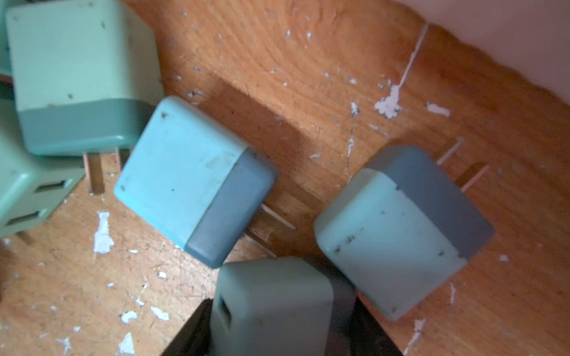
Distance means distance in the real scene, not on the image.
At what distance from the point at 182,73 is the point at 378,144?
0.292 feet

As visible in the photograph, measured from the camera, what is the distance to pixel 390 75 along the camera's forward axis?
9.6 centimetres

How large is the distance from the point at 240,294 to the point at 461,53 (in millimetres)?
119

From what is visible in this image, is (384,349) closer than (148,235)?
Yes

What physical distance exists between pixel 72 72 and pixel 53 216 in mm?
71

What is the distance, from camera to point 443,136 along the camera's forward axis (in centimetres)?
9.7

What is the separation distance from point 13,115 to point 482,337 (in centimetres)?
20.9

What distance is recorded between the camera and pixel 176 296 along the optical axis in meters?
0.106

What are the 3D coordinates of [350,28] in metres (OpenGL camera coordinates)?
(0.027, 0.057, -0.094)

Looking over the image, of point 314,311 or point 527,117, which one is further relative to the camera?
point 527,117

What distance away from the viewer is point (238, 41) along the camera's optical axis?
95 millimetres

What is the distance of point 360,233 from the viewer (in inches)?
2.95

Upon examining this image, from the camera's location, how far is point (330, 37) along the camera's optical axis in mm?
95

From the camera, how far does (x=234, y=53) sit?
0.314 ft

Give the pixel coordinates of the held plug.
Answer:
[271, 336]

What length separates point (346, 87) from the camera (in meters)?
0.096

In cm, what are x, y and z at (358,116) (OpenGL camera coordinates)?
(3.1, 2.4, -9.7)
